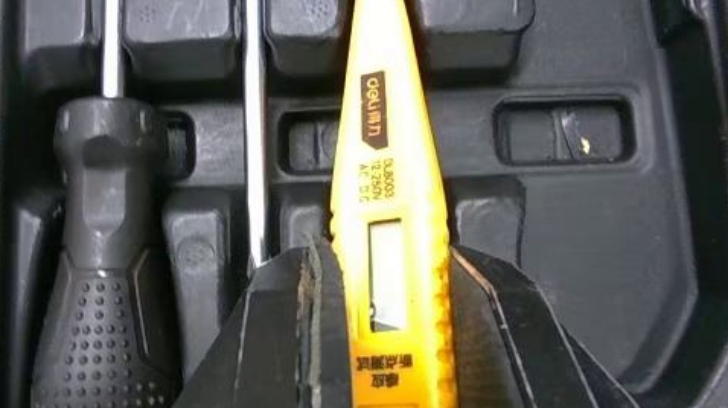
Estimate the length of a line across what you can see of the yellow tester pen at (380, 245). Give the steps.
Real size: about 1.9 cm
Endpoints: (334, 249), (448, 240)
Size in pixels = sqrt((448 - 334)^2 + (249 - 240)^2) = 114 px
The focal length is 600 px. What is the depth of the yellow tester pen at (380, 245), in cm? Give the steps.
Depth = focal length * real size / size in pixels = 600 * 1.9 / 114 = 10.0 cm
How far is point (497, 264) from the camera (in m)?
0.087
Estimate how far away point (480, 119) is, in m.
0.124
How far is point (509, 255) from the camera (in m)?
0.111
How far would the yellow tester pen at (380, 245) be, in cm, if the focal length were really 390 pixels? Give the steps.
Depth = focal length * real size / size in pixels = 390 * 1.9 / 114 = 6.5 cm
